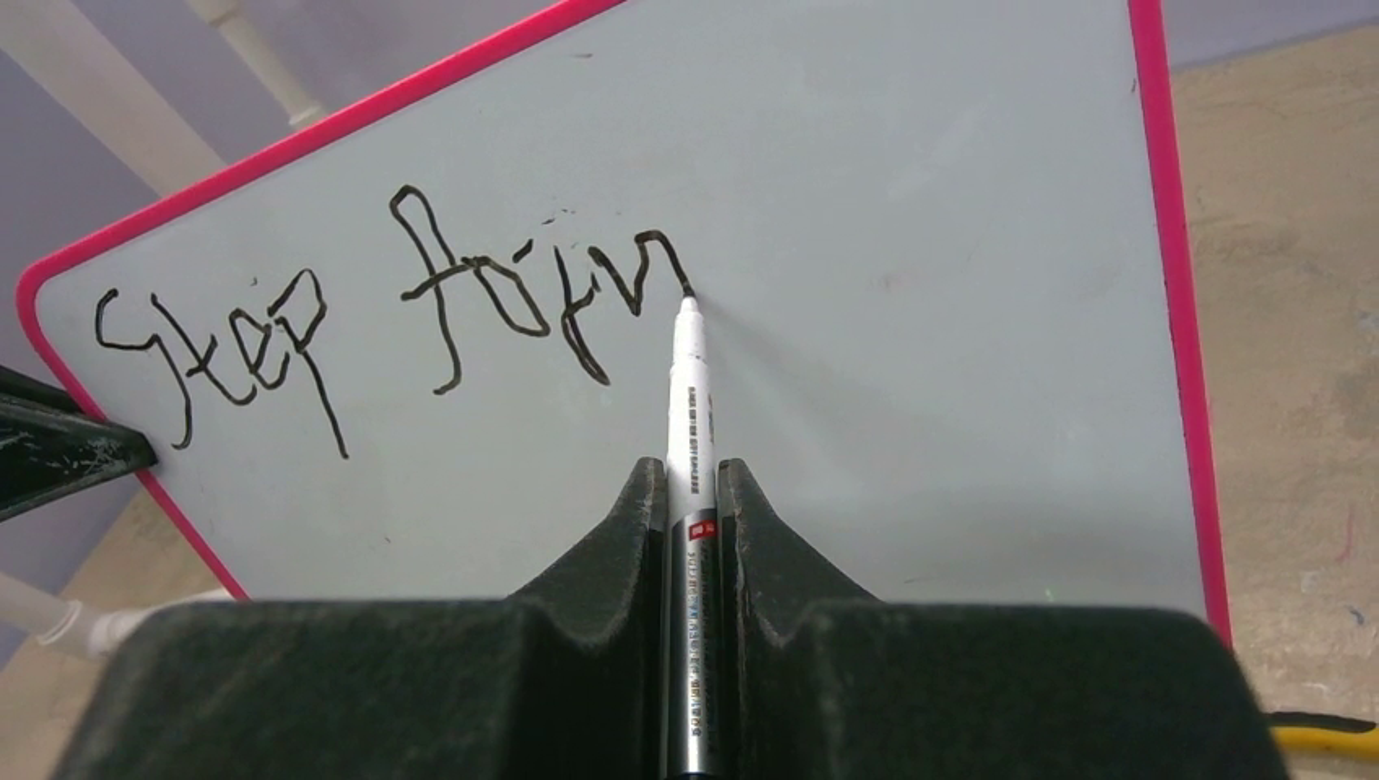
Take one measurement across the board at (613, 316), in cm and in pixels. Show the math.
Actual size ≈ 35.8 cm
Edges: (21, 316), (1194, 316)
Size in the image = 1194 - 21 = 1173 px
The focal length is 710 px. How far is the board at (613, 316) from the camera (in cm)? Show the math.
Distance from the camera = focal length × actual size / size in the image = 710 × 35.8 / 1173 = 21.7 cm
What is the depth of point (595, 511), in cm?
23.1
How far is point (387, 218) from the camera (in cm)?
19.9
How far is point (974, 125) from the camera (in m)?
0.164
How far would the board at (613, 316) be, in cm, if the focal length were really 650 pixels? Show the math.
Distance from the camera = focal length × actual size / size in the image = 650 × 35.8 / 1173 = 19.8 cm
